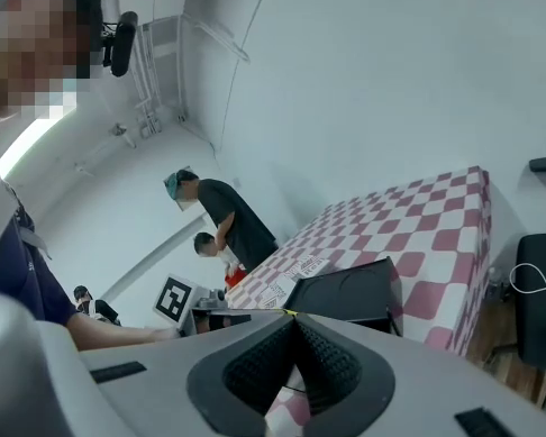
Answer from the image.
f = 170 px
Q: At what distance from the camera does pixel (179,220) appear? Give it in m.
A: Approximately 2.412 meters.
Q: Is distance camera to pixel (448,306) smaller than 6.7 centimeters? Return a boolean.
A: False
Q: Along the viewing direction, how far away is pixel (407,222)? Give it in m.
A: Maybe 0.439 meters.
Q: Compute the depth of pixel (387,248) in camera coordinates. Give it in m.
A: Pixel (387,248) sits about 0.411 meters away.
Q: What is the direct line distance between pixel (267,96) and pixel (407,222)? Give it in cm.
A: Estimated: 121.1 centimeters.
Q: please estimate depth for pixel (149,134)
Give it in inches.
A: Its depth is about 91.2 inches.
